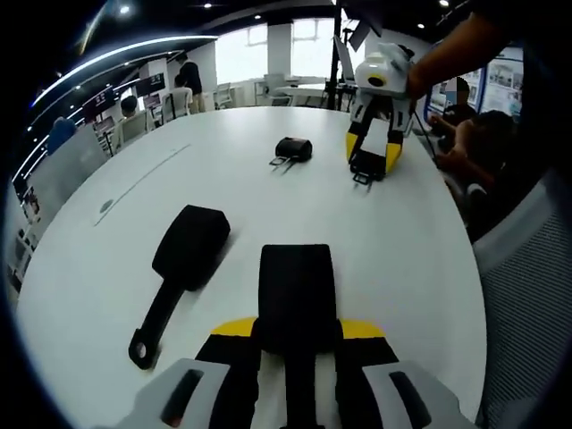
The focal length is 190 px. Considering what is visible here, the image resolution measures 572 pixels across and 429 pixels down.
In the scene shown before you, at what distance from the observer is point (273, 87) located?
6.116 ft

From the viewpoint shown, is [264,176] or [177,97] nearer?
[264,176]

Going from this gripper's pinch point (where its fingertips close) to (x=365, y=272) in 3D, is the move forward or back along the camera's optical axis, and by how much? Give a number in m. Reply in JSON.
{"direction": "forward", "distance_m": 0.031}

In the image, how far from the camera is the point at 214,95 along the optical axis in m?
3.150

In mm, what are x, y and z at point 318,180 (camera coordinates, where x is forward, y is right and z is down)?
(237, 30, -63)

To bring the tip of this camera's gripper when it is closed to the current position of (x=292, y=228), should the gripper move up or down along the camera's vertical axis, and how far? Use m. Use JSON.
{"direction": "up", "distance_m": 0.060}

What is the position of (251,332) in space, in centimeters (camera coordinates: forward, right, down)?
(8.6, -2.2, 5.2)

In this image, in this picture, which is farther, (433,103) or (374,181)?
(433,103)

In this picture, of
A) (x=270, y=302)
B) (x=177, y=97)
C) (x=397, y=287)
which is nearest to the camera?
(x=270, y=302)

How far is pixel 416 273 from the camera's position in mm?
142

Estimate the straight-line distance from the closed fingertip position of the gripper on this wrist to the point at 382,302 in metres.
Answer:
0.065

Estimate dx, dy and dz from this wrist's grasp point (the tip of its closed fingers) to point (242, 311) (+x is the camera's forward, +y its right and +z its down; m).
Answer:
(0.009, -0.041, 0.000)

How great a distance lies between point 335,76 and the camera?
68.1cm

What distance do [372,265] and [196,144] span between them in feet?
1.431

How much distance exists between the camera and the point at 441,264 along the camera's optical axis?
14.5 cm

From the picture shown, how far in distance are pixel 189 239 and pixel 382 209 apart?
198 millimetres

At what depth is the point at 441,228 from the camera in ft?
0.588

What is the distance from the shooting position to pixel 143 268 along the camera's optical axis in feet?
0.472

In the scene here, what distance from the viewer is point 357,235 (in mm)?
173

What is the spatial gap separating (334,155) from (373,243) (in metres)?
0.185

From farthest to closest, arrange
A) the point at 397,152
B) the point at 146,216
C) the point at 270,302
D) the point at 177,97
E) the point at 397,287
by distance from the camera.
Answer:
the point at 177,97, the point at 397,152, the point at 146,216, the point at 397,287, the point at 270,302

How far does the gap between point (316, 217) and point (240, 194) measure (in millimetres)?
97

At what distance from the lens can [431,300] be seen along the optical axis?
12.2 cm

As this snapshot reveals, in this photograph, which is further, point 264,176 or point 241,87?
point 241,87

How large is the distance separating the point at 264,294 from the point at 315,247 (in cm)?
4.4

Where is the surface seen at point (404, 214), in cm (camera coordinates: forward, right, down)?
(19.4, 12.7, -1.8)

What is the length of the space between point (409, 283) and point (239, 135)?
42.5 cm
